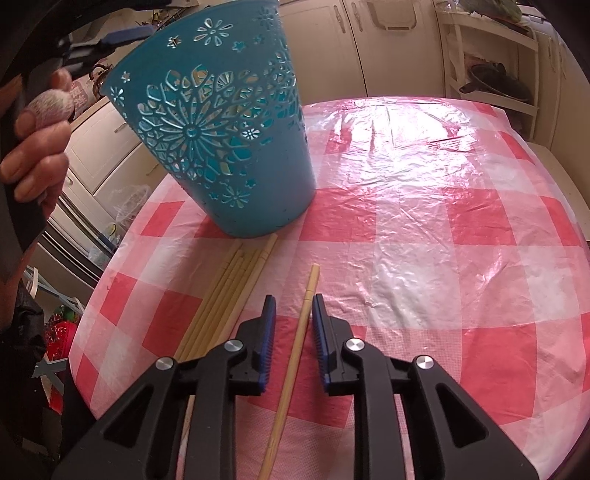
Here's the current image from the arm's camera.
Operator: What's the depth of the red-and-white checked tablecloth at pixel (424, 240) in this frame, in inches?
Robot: 5.2 inches
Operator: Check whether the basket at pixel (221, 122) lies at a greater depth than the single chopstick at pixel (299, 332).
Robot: no
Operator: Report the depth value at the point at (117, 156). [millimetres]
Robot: 833 millimetres
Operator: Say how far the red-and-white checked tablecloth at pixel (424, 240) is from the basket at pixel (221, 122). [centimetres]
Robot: 14.1 centimetres
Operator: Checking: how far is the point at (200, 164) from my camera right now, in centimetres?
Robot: 12.0 centimetres
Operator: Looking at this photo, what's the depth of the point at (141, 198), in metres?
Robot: 0.853 metres
